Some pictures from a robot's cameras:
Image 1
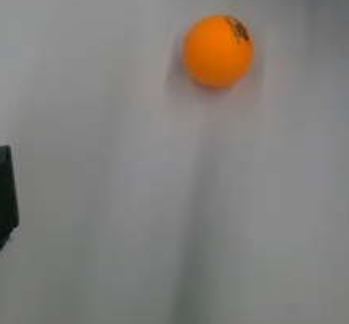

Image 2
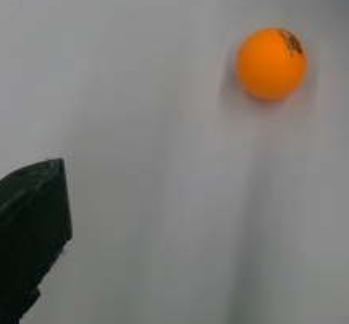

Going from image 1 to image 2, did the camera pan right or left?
Left
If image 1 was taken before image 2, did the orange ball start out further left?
Yes
